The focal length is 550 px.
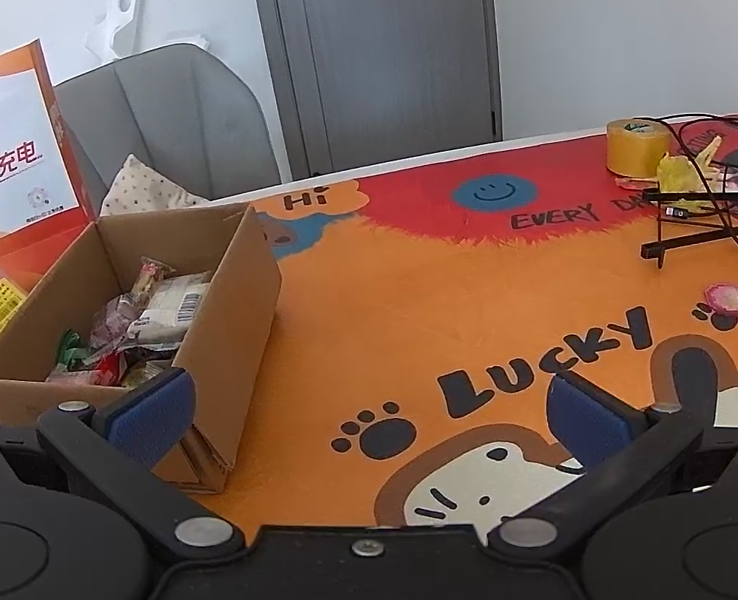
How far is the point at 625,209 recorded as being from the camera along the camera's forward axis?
521 mm

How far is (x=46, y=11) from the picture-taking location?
1581mm

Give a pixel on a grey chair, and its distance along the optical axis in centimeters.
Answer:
(160, 123), 100.7 centimeters

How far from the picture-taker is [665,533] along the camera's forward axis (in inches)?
2.07

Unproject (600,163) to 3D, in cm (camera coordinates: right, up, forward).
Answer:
(28.1, 15.9, 61.2)

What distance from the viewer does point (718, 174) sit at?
1.711 ft

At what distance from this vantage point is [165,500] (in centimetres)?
6.5

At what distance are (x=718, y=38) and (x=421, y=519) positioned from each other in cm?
99.3

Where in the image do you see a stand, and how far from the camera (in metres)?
(710, 238), 0.443 metres

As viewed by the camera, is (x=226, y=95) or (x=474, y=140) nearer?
(x=226, y=95)

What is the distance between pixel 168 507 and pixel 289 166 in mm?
2150

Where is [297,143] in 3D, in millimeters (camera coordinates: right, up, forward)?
(-278, 605, 2073)

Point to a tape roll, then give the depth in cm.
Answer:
(637, 145), 54.9 cm

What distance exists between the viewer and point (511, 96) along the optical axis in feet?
6.375

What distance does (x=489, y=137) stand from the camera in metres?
2.177

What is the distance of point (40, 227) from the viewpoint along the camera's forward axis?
52.7 cm

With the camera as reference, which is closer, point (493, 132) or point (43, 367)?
point (43, 367)

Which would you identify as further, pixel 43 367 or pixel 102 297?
pixel 102 297

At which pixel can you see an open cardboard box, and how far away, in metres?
(219, 315), 0.329 metres

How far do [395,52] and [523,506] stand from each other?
1.941 meters

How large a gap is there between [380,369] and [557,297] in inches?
6.17
